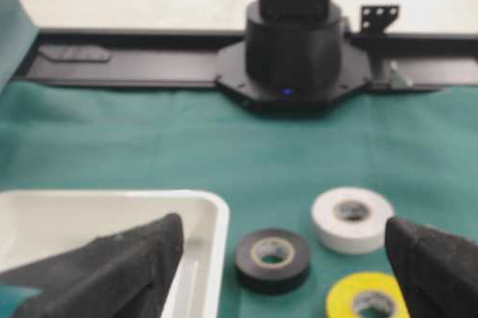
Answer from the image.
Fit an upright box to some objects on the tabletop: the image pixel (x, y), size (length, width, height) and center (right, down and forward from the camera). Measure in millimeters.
- black tape roll: [268, 261]; [64, 63, 18]; [29, 91, 527] mm

